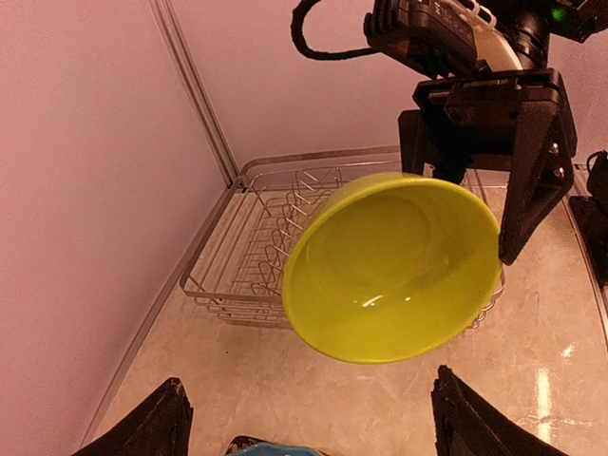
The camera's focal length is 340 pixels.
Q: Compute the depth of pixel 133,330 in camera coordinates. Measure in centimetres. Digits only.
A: 53.3
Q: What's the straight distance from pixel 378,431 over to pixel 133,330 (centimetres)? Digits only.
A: 44.6
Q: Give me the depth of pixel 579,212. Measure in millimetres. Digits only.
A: 451
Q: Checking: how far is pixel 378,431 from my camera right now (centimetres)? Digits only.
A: 32.7
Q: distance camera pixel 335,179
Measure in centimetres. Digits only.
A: 67.3
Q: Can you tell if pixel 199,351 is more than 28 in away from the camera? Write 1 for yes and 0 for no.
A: 0
